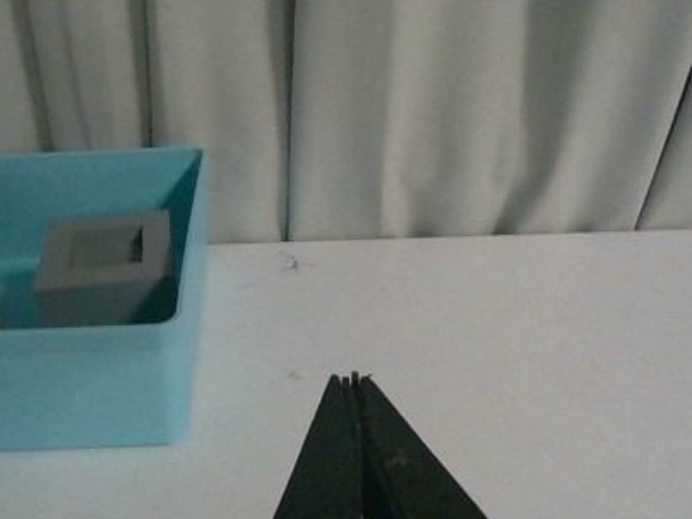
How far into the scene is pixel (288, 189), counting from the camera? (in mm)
I'd say 601 millimeters.

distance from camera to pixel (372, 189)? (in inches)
Roughly 23 inches from the viewpoint.

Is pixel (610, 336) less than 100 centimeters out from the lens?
Yes.

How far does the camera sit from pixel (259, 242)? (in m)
Estimated at 0.62 meters.

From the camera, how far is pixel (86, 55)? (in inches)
About 19 inches.

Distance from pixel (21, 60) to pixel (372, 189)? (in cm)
I get 31 centimeters.

